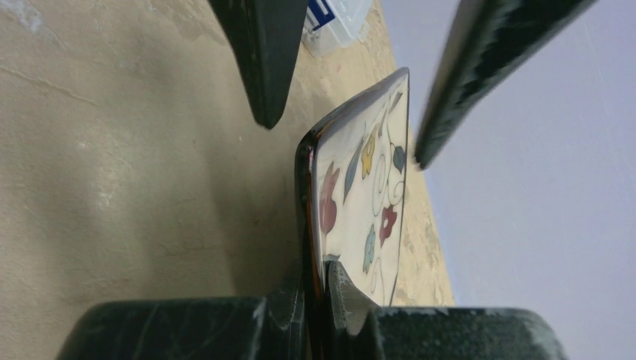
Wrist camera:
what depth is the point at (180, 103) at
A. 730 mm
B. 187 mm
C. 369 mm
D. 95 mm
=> B
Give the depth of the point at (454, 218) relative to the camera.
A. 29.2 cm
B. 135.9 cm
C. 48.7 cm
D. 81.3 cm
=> C
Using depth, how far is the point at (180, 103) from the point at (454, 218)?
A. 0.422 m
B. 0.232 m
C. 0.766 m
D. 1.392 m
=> A
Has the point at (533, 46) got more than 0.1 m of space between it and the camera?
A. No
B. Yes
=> A
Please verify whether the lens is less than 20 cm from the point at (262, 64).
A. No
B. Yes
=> B
